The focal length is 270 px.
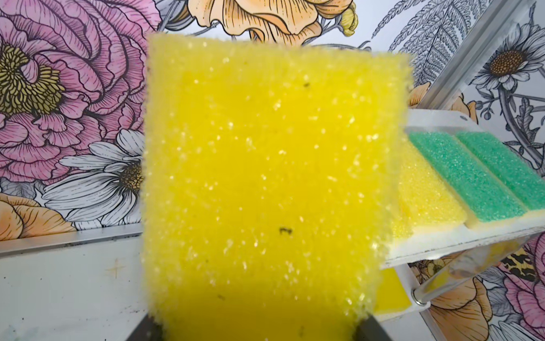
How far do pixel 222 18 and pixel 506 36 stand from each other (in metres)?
0.52

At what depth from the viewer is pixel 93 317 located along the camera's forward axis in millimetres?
438

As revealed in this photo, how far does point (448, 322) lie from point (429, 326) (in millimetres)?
71

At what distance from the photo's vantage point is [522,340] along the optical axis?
1.724 feet

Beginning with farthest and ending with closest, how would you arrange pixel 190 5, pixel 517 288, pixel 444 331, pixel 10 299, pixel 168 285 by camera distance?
pixel 444 331
pixel 517 288
pixel 10 299
pixel 190 5
pixel 168 285

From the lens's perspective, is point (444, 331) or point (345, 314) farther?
point (444, 331)

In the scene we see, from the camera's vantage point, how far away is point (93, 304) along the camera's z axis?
0.45m

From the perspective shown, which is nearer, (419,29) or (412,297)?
(419,29)

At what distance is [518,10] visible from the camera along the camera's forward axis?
472 mm

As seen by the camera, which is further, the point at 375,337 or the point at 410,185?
the point at 410,185

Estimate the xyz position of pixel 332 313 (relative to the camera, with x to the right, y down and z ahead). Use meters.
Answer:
(0.016, 0.036, 0.078)

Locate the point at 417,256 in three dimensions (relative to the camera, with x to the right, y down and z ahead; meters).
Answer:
(0.129, 0.071, 0.256)

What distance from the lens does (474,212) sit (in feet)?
0.93

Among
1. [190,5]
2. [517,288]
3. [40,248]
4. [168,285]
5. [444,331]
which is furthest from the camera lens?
[444,331]

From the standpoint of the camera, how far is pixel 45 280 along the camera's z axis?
0.45m

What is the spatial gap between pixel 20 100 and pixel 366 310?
1.437ft

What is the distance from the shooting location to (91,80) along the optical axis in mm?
337

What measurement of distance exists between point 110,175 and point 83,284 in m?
0.18

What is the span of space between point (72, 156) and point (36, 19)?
7.63 inches

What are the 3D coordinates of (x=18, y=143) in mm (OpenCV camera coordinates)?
(-354, -35, 361)

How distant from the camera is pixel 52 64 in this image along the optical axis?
30.9 cm

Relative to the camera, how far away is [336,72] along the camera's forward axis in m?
0.06

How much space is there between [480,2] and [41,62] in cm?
68.6
